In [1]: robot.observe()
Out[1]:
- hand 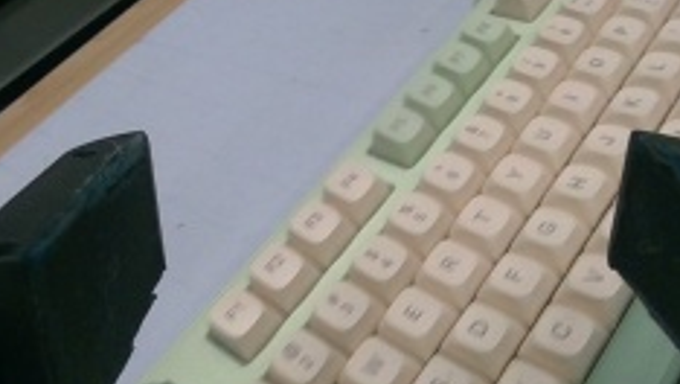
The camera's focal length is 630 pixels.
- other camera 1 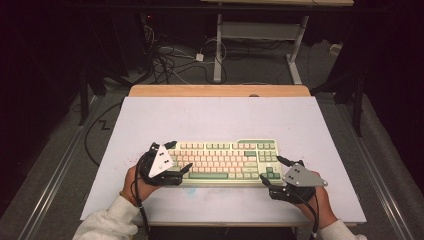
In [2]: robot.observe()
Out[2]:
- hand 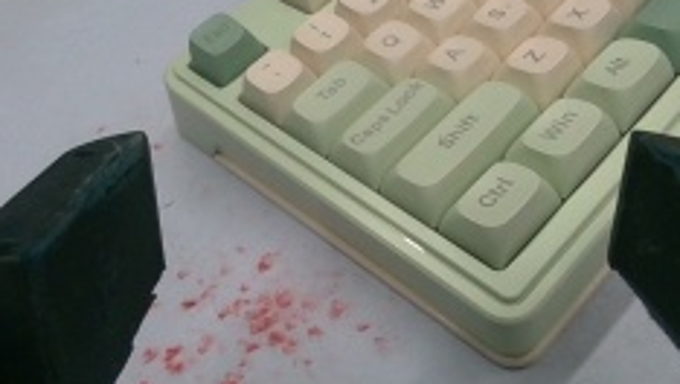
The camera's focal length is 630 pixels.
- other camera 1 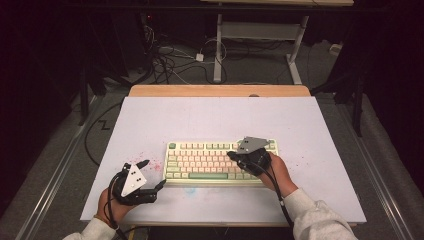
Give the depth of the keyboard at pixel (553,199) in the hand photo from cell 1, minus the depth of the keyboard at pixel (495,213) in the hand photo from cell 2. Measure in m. 0.055 metres
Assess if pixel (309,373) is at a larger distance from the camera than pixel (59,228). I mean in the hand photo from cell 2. Yes
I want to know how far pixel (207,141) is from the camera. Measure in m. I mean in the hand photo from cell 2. 0.207 metres
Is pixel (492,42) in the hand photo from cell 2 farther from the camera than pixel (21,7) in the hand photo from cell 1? No
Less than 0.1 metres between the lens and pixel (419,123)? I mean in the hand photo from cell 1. No
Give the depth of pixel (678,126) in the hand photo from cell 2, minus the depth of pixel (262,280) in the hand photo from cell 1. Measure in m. -0.048 metres
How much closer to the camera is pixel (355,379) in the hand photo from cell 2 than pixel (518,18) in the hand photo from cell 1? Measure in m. 0.103 metres
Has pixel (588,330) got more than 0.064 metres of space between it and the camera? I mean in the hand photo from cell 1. Yes
